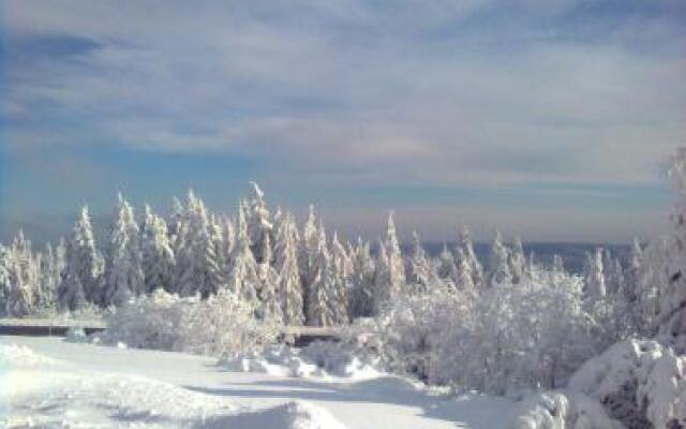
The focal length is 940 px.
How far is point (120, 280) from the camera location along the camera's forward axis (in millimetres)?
60688

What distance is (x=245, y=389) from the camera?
1683 cm

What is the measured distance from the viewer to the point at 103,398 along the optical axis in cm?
1366

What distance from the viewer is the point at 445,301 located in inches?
968

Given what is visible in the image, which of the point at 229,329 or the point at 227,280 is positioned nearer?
the point at 229,329

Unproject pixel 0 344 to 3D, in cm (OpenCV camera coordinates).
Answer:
(-677, 258, 1859)

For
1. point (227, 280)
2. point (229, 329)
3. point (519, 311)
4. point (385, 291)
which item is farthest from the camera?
point (385, 291)

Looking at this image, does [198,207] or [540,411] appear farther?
[198,207]

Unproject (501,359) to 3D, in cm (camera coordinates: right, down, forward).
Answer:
(330, 303, 1961)

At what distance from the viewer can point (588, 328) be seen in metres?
19.7

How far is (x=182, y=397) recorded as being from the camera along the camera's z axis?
14.0m

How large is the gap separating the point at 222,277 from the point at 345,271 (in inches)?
609

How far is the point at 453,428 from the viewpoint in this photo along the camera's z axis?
1447 cm

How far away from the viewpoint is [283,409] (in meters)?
12.0

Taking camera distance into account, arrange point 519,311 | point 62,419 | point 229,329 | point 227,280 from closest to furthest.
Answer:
1. point 62,419
2. point 519,311
3. point 229,329
4. point 227,280

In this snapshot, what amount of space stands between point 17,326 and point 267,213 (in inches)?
846

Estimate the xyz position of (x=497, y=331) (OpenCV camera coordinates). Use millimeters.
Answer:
(3239, 2455, 19656)

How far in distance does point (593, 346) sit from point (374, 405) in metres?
5.81

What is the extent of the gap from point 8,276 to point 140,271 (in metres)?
16.1

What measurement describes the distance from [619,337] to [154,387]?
33.7 ft

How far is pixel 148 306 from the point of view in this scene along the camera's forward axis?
96.2 ft

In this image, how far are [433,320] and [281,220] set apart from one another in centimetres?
4095

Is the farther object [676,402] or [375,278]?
[375,278]
